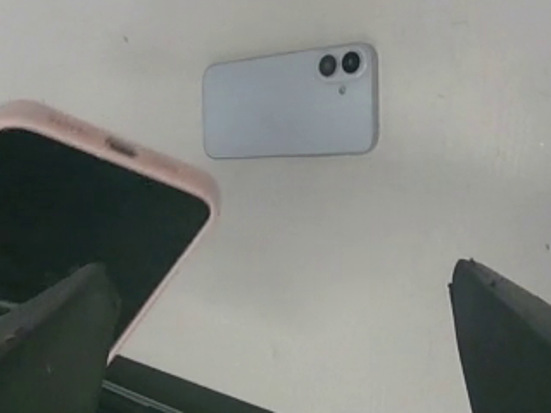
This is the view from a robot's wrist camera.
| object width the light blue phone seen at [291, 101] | 7cm |
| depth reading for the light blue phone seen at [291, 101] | 46cm |
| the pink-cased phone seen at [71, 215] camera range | 23cm |
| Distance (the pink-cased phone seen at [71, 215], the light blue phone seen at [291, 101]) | 25cm |
